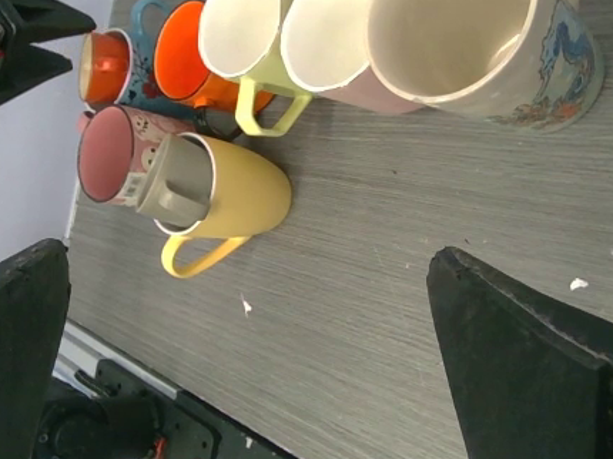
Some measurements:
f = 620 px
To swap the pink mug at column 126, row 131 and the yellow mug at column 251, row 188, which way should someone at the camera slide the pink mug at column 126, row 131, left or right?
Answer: right
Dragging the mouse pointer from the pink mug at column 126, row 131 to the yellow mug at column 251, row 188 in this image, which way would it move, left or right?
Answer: right
